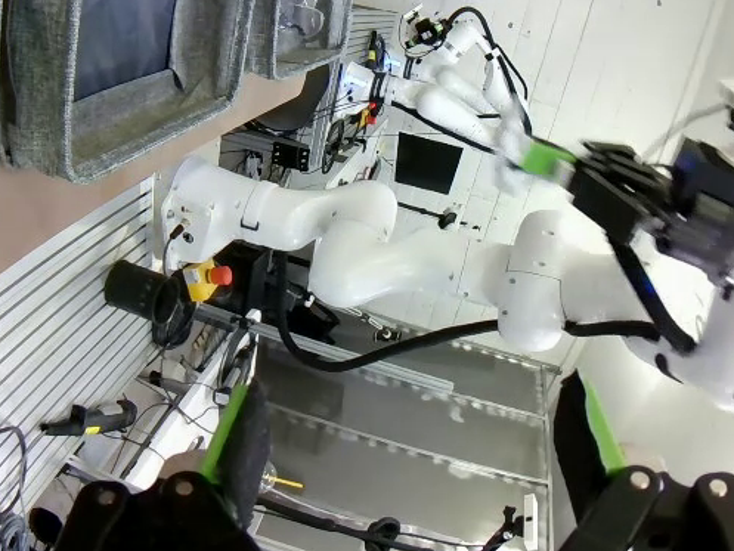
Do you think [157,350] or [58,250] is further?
[157,350]

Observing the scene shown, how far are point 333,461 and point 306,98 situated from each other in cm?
210.9

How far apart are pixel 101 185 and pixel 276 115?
1.082 m

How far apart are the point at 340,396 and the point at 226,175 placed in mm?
2695

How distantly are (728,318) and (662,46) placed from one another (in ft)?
10.665

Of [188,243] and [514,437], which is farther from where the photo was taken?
[514,437]

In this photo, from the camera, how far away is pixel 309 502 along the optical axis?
2.660m

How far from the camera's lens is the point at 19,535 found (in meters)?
0.611

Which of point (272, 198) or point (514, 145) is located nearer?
point (514, 145)

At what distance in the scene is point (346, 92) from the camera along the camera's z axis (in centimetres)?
190.9

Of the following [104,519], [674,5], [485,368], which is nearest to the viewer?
[104,519]

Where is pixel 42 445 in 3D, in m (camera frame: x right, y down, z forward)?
(-0.500, 0.265, 0.692)

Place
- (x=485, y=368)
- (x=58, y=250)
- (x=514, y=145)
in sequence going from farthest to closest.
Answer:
(x=485, y=368) → (x=58, y=250) → (x=514, y=145)

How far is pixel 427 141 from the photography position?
281.6 cm

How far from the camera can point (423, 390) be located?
12.045 feet

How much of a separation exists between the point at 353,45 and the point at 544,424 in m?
2.918

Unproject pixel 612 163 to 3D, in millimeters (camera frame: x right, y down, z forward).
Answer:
(180, -81, 359)

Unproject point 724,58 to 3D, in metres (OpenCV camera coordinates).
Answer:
(2.126, -1.276, 2.498)

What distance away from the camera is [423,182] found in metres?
2.975

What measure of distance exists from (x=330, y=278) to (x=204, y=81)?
39.5cm

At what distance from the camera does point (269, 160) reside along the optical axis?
2.033 meters

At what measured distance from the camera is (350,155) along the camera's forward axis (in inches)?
87.20

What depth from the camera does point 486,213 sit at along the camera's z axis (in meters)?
3.632
